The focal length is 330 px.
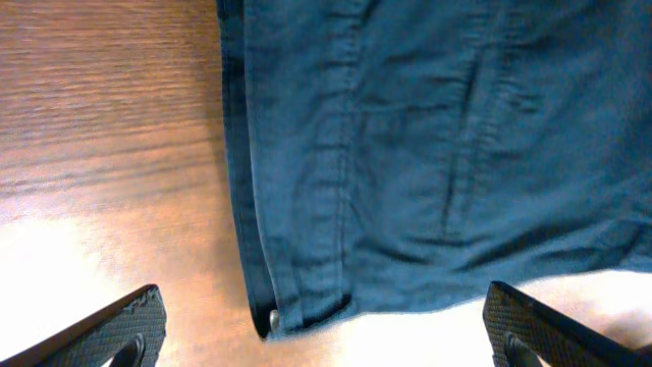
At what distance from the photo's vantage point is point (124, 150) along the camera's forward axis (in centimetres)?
14.2

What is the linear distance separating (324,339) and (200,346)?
0.083 metres

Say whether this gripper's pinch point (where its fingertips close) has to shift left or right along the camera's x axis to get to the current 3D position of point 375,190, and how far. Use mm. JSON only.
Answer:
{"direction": "right", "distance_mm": 26}

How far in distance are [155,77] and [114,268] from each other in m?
0.097

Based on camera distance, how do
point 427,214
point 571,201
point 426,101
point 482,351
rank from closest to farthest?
point 426,101 < point 427,214 < point 571,201 < point 482,351

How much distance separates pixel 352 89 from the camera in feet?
0.485

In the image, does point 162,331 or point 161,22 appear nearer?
point 162,331

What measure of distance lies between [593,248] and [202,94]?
27.8cm

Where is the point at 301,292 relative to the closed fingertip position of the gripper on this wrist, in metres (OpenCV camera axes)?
(-0.012, 0.024, 0.081)

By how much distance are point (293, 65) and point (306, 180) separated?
5.1 centimetres

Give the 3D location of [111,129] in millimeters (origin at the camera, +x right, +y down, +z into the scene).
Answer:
(-90, -23, 137)

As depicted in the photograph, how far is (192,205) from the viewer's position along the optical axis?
0.162 meters

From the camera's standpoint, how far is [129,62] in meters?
0.129

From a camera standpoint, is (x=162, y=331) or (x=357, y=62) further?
(x=357, y=62)

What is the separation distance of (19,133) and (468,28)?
0.634 feet

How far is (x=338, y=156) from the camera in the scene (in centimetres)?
15.6

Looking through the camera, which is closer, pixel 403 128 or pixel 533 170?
pixel 403 128

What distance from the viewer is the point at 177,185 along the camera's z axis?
0.155 meters

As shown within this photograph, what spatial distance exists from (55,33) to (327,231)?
0.445 ft

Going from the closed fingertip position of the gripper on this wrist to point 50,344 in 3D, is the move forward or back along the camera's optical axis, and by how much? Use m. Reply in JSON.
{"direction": "back", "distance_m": 0.033}

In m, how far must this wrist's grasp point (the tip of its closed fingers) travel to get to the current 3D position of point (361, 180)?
0.080

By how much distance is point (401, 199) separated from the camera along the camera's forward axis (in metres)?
0.173

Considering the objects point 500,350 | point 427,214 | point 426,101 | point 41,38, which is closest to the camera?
point 500,350

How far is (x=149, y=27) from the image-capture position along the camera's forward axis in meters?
0.126

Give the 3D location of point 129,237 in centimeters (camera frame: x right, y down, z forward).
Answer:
(-9.5, 2.6, 15.9)

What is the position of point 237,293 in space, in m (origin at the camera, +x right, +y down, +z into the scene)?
(-0.051, 0.063, 0.192)

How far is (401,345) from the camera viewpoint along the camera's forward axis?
0.262m
